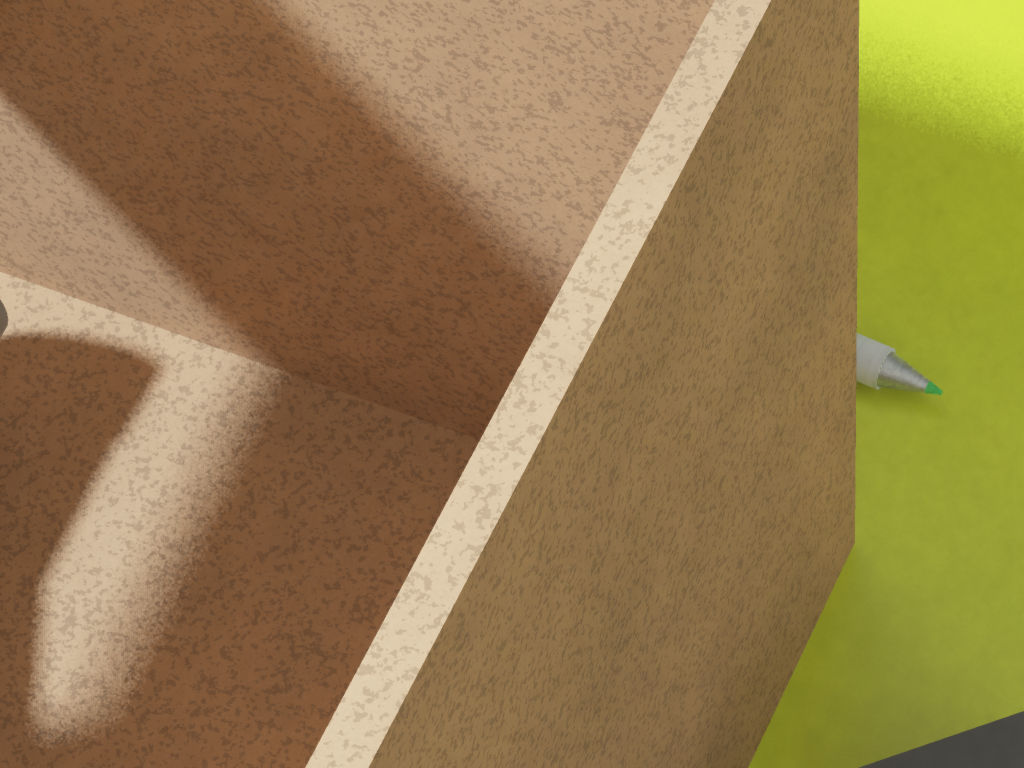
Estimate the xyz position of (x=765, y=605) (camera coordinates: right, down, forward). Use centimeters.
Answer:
(4.8, 4.2, 81.2)

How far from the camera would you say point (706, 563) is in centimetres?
75.5

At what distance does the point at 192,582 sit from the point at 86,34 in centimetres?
11.9

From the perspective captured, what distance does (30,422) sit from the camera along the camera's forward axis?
2.943 ft

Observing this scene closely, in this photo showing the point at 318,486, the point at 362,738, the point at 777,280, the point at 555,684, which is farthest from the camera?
the point at 318,486

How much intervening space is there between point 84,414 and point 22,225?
0.136 ft

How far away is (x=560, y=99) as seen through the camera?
0.773 meters

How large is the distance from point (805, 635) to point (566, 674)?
0.175 m

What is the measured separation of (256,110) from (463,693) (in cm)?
21.4

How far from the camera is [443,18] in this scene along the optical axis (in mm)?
768

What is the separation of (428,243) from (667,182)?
185 millimetres

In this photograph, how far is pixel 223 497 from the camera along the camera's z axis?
2.900ft

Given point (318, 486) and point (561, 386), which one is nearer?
point (561, 386)

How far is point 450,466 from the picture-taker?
885 millimetres

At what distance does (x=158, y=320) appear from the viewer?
906mm

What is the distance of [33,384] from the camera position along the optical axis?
902mm

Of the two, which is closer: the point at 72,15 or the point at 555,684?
the point at 555,684

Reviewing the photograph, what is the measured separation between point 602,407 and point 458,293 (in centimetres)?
19.1

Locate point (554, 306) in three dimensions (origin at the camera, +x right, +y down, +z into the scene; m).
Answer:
(0.006, -0.012, 0.642)

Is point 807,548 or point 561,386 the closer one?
point 561,386

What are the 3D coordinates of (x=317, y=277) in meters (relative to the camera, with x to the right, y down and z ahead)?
(-0.039, -0.021, 0.862)

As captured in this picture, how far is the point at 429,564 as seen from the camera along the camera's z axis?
2.029ft

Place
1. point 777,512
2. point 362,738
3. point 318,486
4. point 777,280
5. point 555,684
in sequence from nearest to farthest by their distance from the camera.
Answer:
1. point 362,738
2. point 555,684
3. point 777,280
4. point 777,512
5. point 318,486
